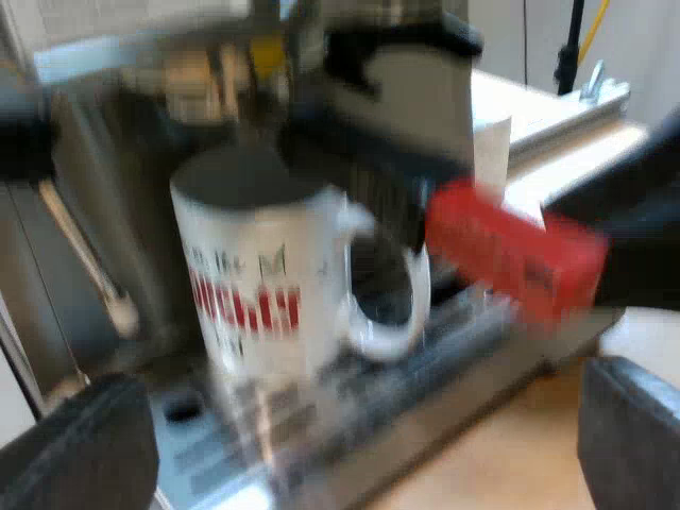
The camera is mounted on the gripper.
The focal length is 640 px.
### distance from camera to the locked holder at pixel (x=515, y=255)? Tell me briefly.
It's 16.2 centimeters away.

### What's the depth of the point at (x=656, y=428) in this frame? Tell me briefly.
Depth: 9.0 centimeters.

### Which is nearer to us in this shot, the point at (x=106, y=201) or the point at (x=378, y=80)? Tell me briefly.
the point at (x=106, y=201)

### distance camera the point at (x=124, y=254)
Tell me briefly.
Looks like 32.3 centimeters.

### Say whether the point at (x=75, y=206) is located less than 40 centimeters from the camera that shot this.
yes

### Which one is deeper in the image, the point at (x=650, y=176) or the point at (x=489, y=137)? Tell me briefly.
The point at (x=489, y=137) is the farther one.

